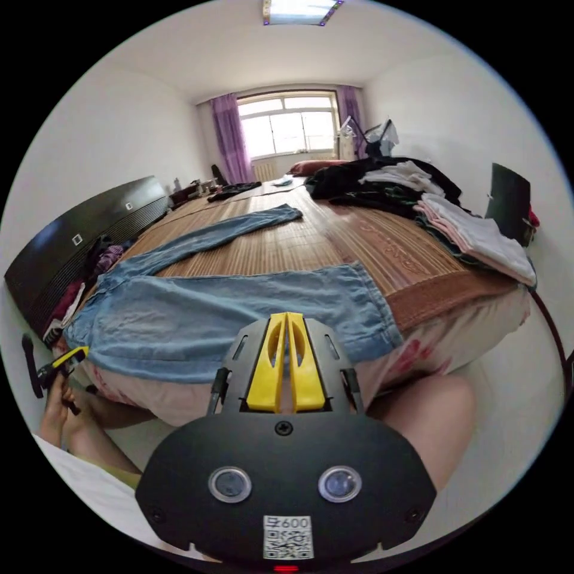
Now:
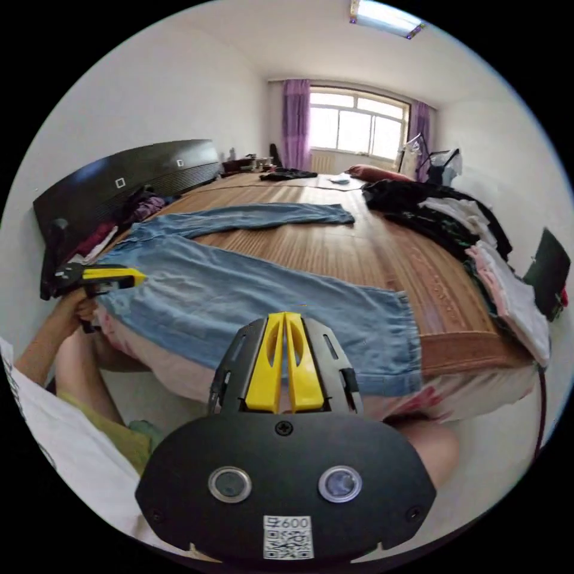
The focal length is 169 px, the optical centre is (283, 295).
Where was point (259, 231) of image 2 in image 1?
[216, 250]
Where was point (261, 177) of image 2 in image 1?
[209, 200]
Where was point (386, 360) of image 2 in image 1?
[358, 326]
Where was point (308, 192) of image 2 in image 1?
[255, 201]
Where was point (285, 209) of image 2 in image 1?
[236, 223]
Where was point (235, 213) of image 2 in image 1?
[190, 239]
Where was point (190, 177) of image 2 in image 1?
[142, 217]
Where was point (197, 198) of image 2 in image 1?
[153, 235]
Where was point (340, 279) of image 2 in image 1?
[297, 270]
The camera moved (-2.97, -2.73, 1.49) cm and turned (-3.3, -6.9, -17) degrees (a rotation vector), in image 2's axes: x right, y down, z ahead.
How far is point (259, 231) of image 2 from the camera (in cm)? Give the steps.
In image 1: (216, 250)
Lens distortion: small
Without the rotation = (216, 250) rotated by (3.3, 6.9, 17) degrees = (254, 227)
Disparity in x = 254 - 259 = -5 px, too small to triangulate
Depth: about 56.7 cm
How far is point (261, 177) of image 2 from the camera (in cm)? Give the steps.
In image 1: (209, 200)
Lens distortion: too large to triangulate
Depth: about 142.2 cm
